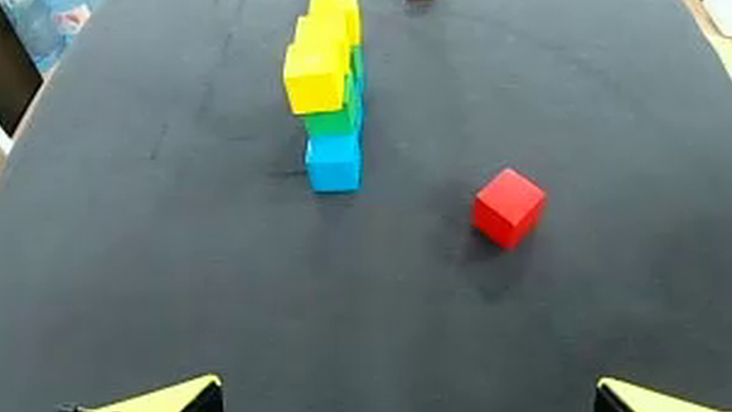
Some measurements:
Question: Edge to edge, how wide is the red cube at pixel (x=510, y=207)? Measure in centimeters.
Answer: Close to 4.2 cm.

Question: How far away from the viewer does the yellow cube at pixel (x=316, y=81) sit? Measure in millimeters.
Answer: Approximately 281 mm.

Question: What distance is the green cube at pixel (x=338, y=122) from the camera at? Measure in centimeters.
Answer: The depth is 31.2 cm.

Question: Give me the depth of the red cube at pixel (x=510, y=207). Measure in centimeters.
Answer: It's 29.1 cm away.

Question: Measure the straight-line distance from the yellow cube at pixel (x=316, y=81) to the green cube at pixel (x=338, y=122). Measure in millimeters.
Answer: ~37 mm

